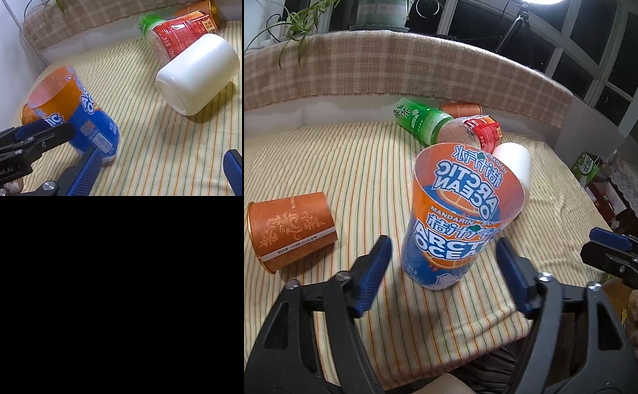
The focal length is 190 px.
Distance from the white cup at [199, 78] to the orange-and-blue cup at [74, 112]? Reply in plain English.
A straight line from the orange-and-blue cup at [74, 112] to the white cup at [199, 78] would be 0.142m long.
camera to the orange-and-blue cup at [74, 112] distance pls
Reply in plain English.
The orange-and-blue cup at [74, 112] lies at roughly 0.194m from the camera.
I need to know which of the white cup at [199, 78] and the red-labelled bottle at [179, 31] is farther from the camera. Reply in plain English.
Checking the white cup at [199, 78] against the red-labelled bottle at [179, 31], the farther from the camera turns out to be the red-labelled bottle.
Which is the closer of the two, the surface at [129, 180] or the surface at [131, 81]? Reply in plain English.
Between the surface at [131, 81] and the surface at [129, 180], the nearer to the camera turns out to be the surface at [129, 180].
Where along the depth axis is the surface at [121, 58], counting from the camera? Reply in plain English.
The estimated depth of the surface at [121, 58] from the camera is 0.416m.
